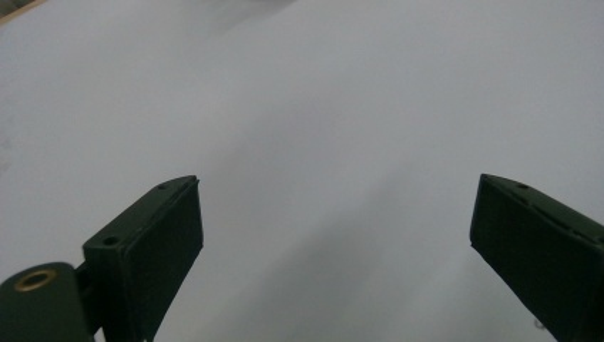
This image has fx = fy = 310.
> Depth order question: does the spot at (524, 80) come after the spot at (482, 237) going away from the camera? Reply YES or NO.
YES.
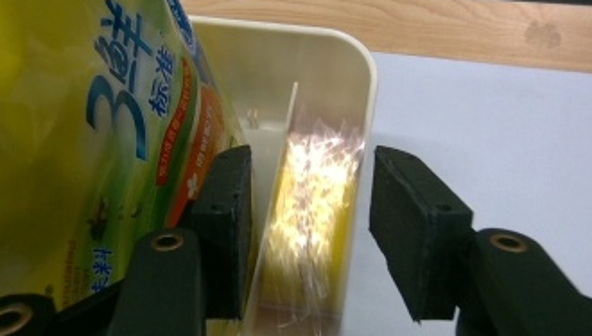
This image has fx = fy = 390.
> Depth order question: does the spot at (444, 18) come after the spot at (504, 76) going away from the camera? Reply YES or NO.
YES.
